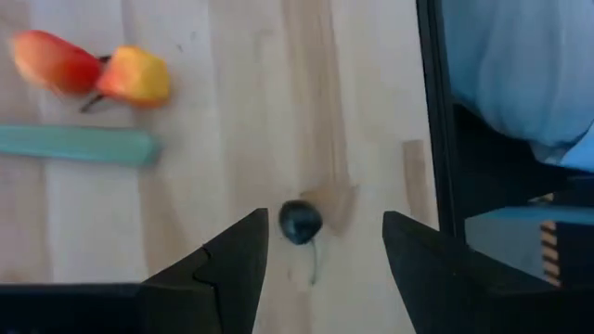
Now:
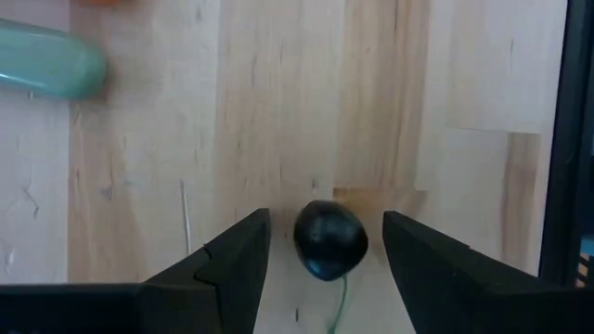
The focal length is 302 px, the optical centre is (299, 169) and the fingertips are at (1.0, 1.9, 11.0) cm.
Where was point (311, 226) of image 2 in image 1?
[288, 214]
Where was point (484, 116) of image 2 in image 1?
[384, 134]
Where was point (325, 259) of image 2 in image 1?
[297, 232]
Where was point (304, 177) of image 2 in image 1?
[281, 188]
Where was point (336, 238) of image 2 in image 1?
[303, 220]
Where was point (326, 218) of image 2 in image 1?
[295, 210]
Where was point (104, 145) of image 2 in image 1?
[159, 187]
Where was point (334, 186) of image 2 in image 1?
[299, 191]
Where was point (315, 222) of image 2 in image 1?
[289, 212]
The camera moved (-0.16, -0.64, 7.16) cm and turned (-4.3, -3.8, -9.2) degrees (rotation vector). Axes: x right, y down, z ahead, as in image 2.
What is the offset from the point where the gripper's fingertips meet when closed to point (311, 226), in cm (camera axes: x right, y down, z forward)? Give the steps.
Match in image 1: (288, 214)
Lens distortion: small
Without the rotation = (288, 214) rotated by (4.3, 3.8, 9.2) degrees = (303, 190)
Parallax in y = 190 − 226 = -36 px
Pixels from centre = 190 − 169 = 21 px
Depth = (focal length × move down − pixels from centre × move ahead) ÷ parallax = (302 × (-0.64) − 21 × 7.16) ÷ (-36) = (-193.28 − 150.36) ÷ (-36) = -343.64 ÷ (-36) = 9.5 cm
Right of the camera = (x − centre x) × depth ÷ focal length = (311 − 299) × 9.5 ÷ 302 = 0.4 cm
Down from the camera = (y − centre y) × depth ÷ focal length = (226 − 169) × 9.5 ÷ 302 = 1.8 cm
From the fingertips = (right, down, depth) − fingertips = (0.4, 1.8, 9.5) − (1.0, 1.9, 11.0) = (-0.6, -0.1, -1.5) cm
Between the fingers? yes
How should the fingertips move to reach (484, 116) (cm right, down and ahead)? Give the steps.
Match in image 1: (384, 134)
Lens distortion: small
Without the rotation = (384, 134) rotated by (4.3, 3.8, 9.2) degrees = (414, 126)
Parallax in x = 414 − 484 = -70 px
Pixels from centre = 414 − 299 = 115 px
Depth = (focal length × move right − pixels from centre × move ahead) ÷ parallax = (302 × (-0.16) − 115 × 7.16) ÷ (-70) = (-48.32 − 823.4) ÷ (-70) = -871.72 ÷ (-70) = 12.5 cm
Right of the camera = (x − centre x) × depth ÷ focal length = (484 − 299) × 12.5 ÷ 302 = 7.7 cm
Down from the camera = (y − centre y) × depth ÷ focal length = (116 − 169) × 12.5 ÷ 302 = -2.2 cm
From the fingertips = (right, down, depth) − fingertips = (7.7, -2.2, 12.5) − (1.0, 1.9, 11.0) = (6.7, -4.1, 1.5) cm
Between the fingers? no
